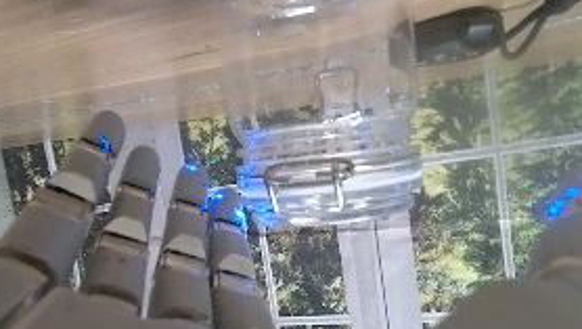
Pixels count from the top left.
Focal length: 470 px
Depth to the hinged jar at x=317, y=86, please. I need it in centimetres.
17.5 centimeters.

Depth to the surface at x=327, y=15, please. I need it in centimetres.
17.6 centimeters.

Depth to the surface at x=580, y=5, please. I need it in centimetres.
30.7 centimeters.

Depth to the surface at x=283, y=5, please. I need it in centimetres.
17.7 centimeters.

